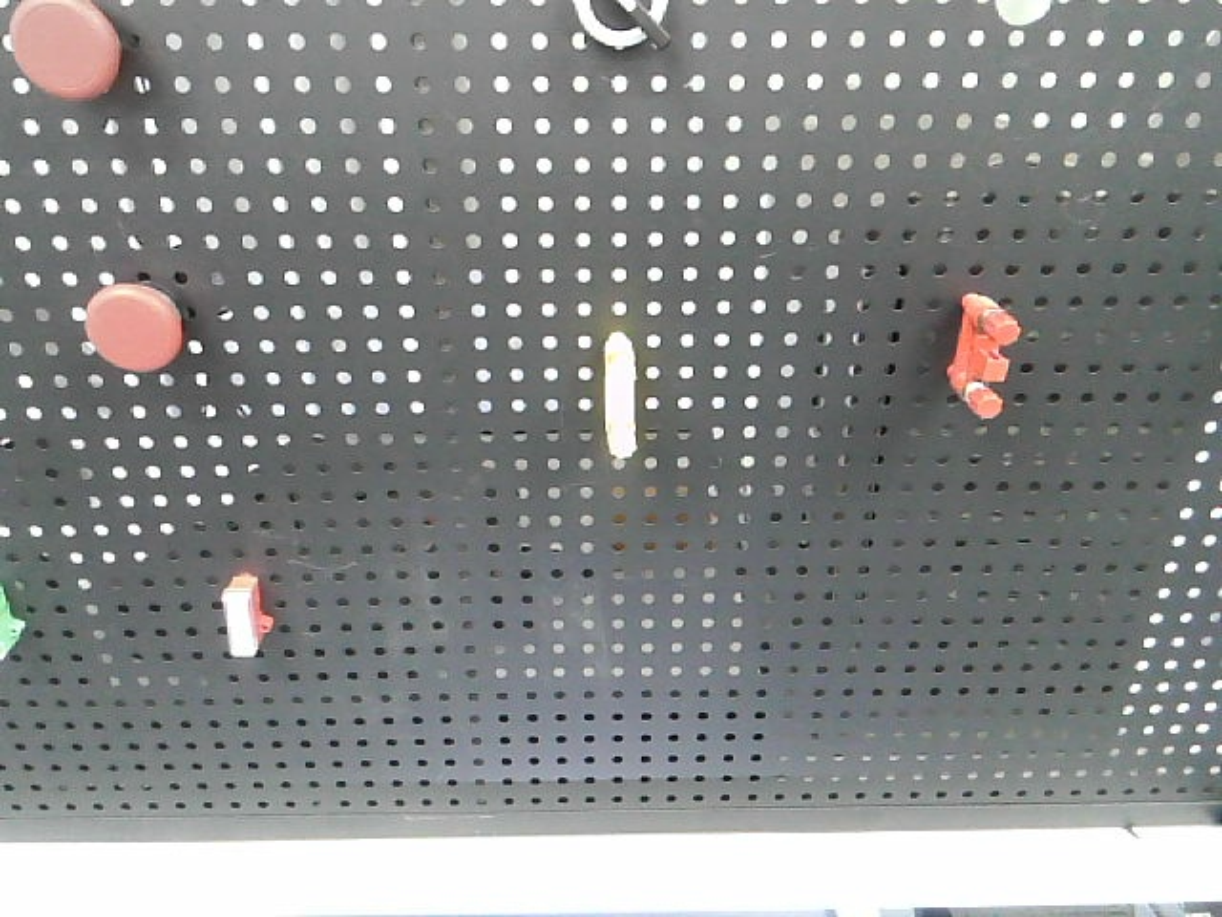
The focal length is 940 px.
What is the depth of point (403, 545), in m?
0.47
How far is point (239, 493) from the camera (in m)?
0.46
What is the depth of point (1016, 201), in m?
0.41
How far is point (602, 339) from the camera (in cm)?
42.8
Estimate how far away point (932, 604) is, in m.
0.50
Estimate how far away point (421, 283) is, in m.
0.41
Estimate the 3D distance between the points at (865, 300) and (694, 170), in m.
0.10
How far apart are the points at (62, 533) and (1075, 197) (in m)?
0.50
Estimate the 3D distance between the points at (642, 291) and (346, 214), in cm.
13.1
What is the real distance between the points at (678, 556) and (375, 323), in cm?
18.8
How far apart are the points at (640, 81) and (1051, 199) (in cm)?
18.5
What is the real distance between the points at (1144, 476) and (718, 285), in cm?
24.0
